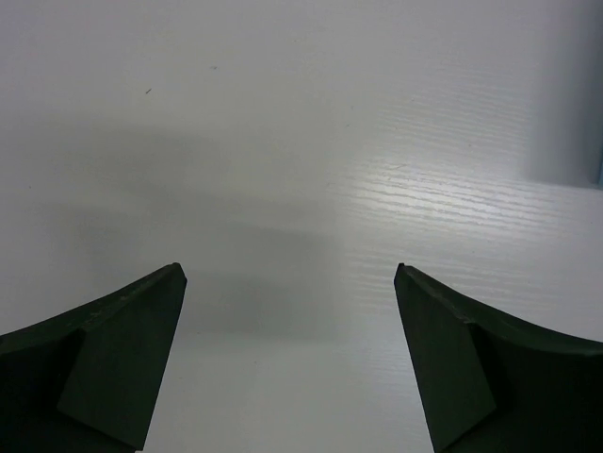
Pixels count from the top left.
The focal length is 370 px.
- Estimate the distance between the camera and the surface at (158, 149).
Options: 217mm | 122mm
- 217mm
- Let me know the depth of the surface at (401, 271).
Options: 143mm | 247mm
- 143mm
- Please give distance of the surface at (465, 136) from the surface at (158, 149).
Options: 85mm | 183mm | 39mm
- 183mm
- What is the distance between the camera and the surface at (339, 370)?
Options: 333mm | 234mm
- 234mm
